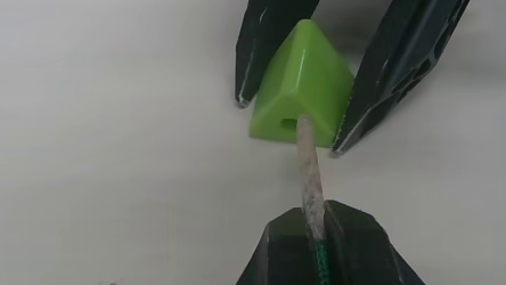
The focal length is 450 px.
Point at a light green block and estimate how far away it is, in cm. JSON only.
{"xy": [309, 80], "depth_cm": 13.9}
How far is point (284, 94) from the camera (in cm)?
13.6
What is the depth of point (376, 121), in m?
0.14
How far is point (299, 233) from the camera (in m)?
0.08
